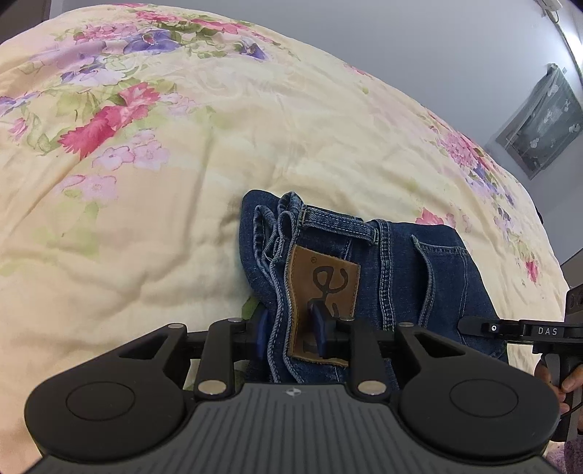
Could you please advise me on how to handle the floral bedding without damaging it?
Grasp it gently by a loose fold and lift slowly so the fabric doesn't snag or tear.
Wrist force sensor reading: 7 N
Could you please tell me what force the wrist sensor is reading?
7 N
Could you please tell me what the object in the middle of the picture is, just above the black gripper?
It is a bundled dark blue denim item with a brown patch, which looks like a pair of jeans.
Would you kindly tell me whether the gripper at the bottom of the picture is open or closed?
It appears to be open.
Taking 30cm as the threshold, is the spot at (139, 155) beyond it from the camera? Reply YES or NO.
NO
